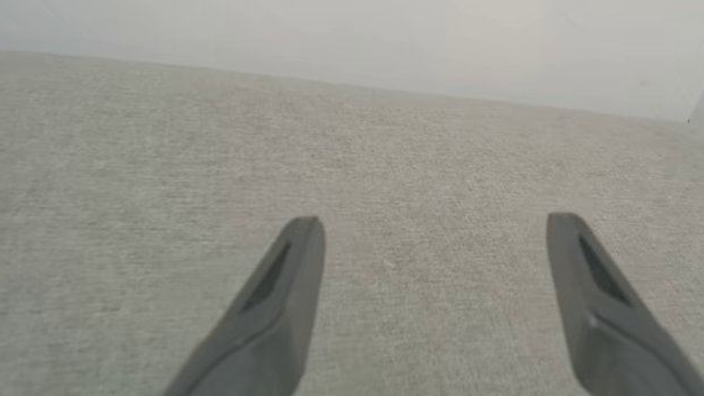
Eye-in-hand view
Prompt: The spot at pixel (589,87) and the spot at pixel (490,359): distance in millimeters?
Response: 534 millimeters

Prompt: Distance, the spot at pixel (553,391) to the spot at pixel (373,321) in millimeters?
Response: 66 millimeters

Prompt: What distance separates the spot at pixel (589,87) from the camera in millimeters?
Response: 629 millimeters

Prompt: depth from camera for the spot at pixel (364,297)
Measure in millimeters.
Response: 205 millimeters

Prompt: What's the depth of the spot at pixel (553,391) in this frame in millimeters?
Response: 183 millimeters

